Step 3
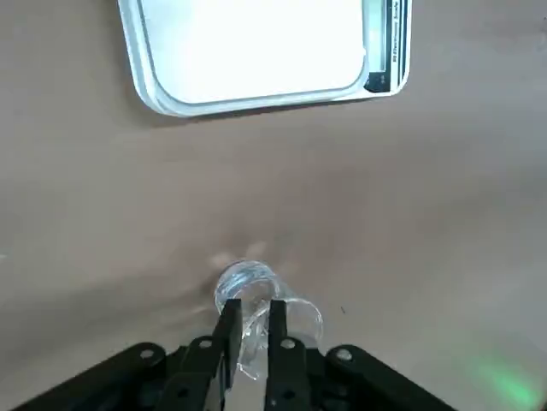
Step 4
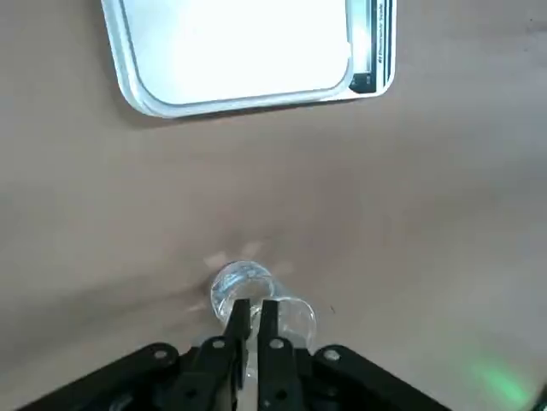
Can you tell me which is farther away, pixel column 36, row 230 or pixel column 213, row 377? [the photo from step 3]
pixel column 36, row 230

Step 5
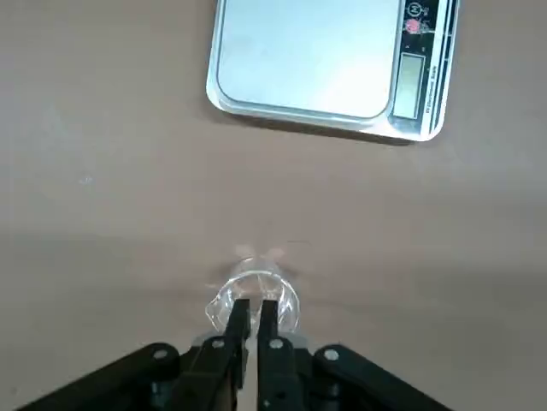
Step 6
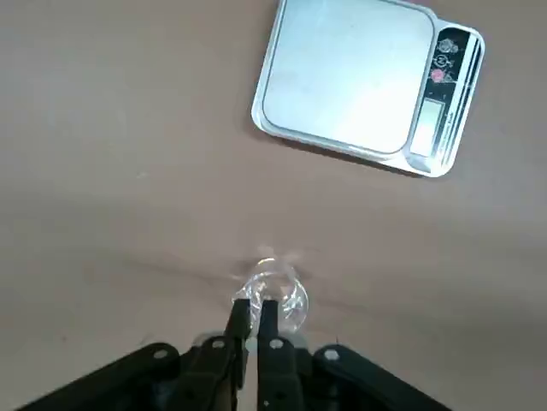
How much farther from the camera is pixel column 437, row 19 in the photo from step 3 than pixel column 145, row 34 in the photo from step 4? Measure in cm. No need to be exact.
11 centimeters

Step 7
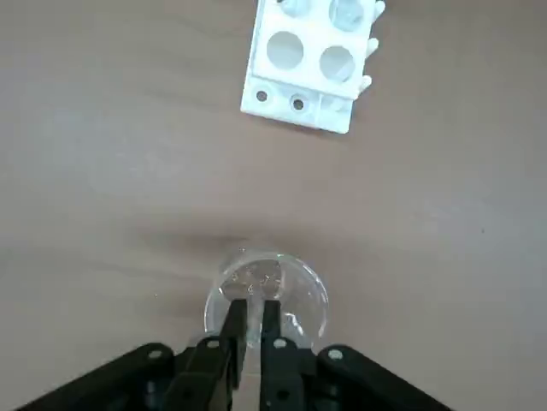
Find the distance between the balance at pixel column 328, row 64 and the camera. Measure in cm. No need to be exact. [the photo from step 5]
26 centimeters

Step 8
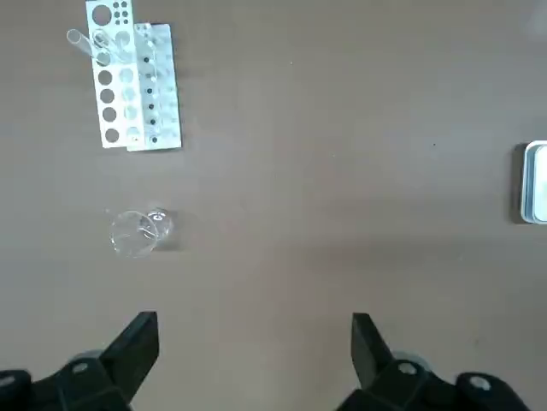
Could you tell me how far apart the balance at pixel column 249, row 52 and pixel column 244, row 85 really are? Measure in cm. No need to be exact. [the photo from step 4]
2 centimeters

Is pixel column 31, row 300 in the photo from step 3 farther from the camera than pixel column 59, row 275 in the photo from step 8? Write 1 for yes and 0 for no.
0

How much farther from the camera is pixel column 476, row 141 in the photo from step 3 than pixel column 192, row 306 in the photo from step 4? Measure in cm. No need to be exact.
8 centimeters

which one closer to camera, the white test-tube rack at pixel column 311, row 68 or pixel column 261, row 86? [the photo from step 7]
the white test-tube rack at pixel column 311, row 68

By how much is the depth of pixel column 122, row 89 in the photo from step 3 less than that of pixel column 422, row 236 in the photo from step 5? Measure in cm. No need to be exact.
10 centimeters

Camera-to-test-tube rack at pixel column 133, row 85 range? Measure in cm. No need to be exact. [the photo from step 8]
51 centimeters

